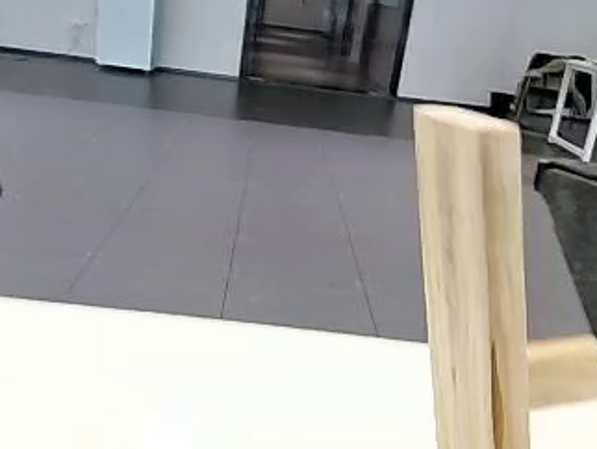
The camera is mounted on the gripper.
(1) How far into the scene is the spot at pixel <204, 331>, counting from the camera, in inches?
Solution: 17.8 inches
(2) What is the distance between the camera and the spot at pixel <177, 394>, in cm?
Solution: 38.7 centimetres
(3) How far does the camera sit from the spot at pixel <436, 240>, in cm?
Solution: 20.2 centimetres
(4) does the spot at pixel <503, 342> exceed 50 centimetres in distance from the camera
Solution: no
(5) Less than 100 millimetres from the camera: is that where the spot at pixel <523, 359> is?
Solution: no
